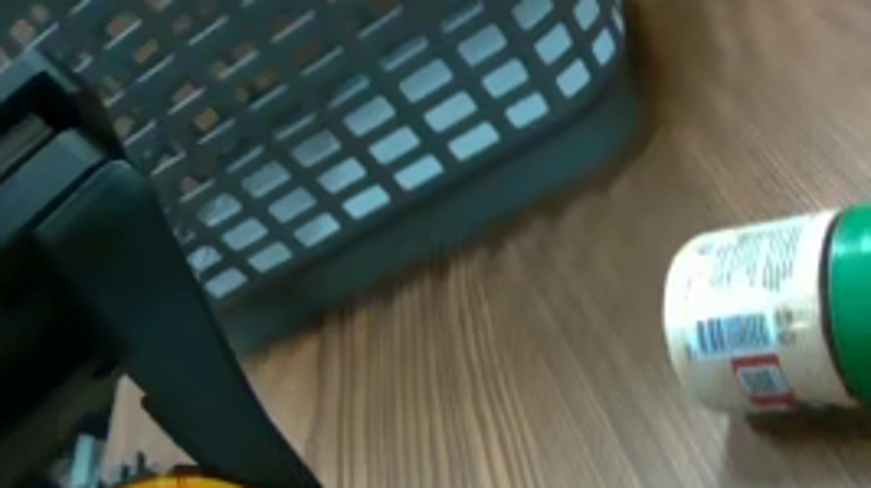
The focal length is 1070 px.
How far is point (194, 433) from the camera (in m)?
0.17
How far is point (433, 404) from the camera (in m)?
0.53
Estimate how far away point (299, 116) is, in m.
0.56
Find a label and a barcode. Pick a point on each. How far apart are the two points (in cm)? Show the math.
Label: pixel (748, 270), depth: about 35.1 cm
Barcode: pixel (728, 335), depth: about 35.5 cm
Gap in the image plane: about 2.2 cm
Depth gap = 35.5 - 35.1 = 0.4 cm
Total distance = sqrt(gap in the image plane^2 + depth gap^2) = sqrt(2.2^2 + 0.4^2) = 2.2 cm
